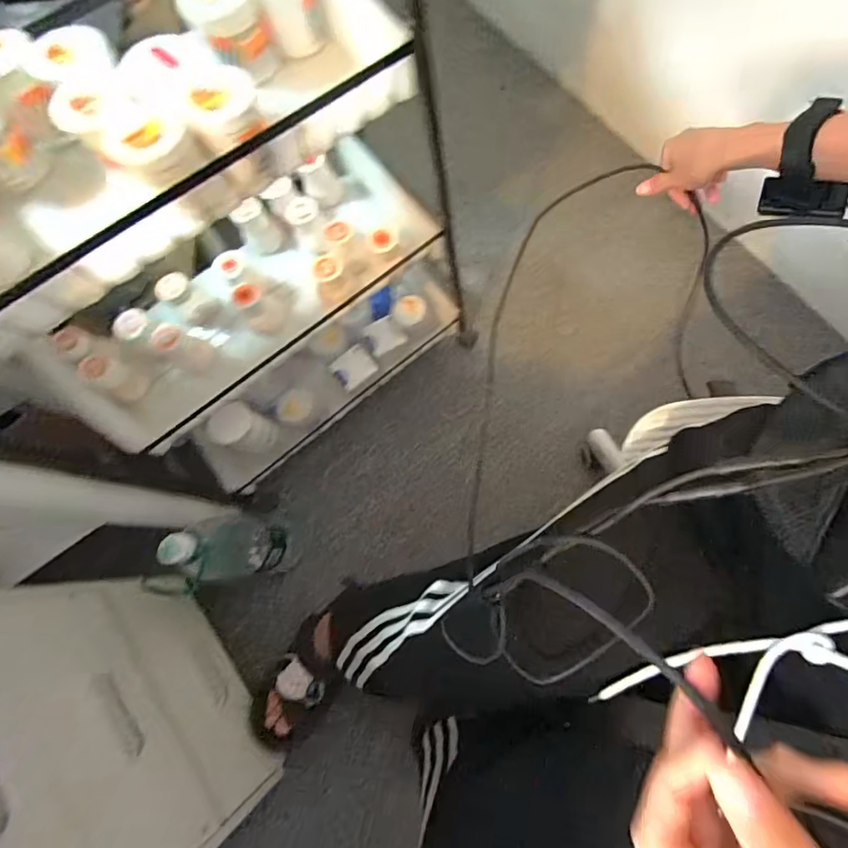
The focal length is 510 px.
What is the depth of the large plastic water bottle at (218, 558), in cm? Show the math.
Opposite edges: (146, 582), (291, 547)
Physical span ≈ 22.1 cm
Apparent span = √((291 − 146)² + (582 − 547)²) = 149 px
Distance = focal length × physical span ÷ apparent span = 510 × 22.1 ÷ 149 = 75.6 cm
